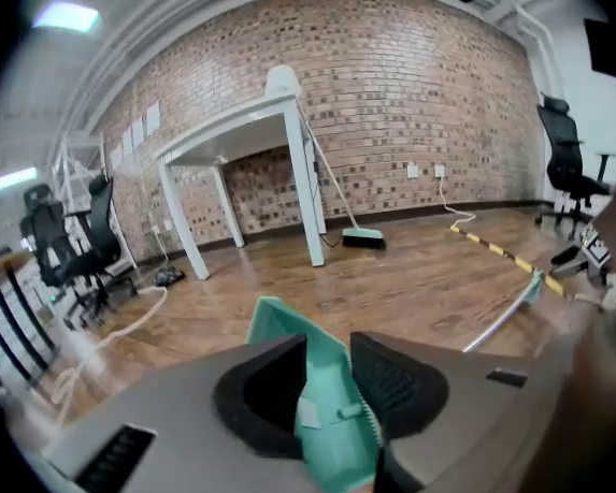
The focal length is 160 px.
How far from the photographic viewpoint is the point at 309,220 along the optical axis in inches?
27.62

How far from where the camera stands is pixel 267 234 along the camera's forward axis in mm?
1354

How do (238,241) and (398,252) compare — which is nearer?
(398,252)

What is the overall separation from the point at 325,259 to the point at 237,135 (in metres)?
0.744

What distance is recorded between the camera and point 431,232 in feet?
2.731

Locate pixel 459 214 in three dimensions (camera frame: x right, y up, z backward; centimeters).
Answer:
(127.7, 29.2, -103.7)

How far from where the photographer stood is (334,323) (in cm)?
42.0

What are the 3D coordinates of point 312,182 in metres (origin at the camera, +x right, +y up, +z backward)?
(0.027, 0.457, -1.105)

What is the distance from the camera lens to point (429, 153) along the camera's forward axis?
3.126ft

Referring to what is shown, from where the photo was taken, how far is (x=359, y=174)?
43.23 inches

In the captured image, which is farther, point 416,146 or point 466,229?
point 416,146

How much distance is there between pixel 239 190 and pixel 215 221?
377 mm

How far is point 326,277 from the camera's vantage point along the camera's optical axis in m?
0.651

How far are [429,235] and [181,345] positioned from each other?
4.194 feet

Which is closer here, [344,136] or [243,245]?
[344,136]

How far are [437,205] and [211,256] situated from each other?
1.934 metres

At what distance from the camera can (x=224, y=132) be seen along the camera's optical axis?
578mm
